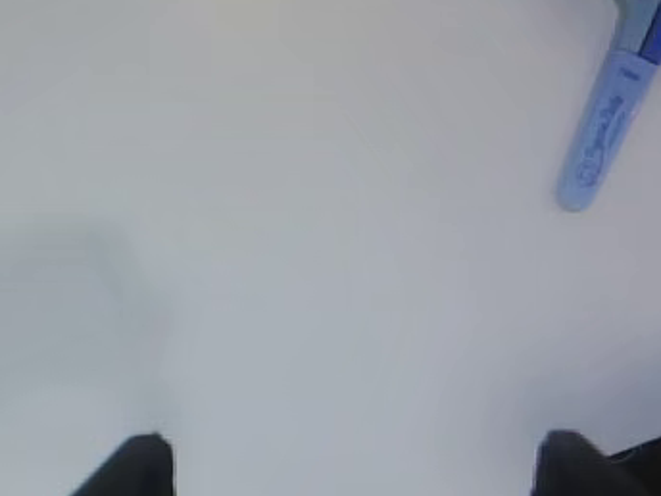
camera range to pixel column 227, row 33: 15 inches
depth at pixel column 465, row 354: 15 inches
sensor-to-pixel column 583, row 381 distance: 15 inches
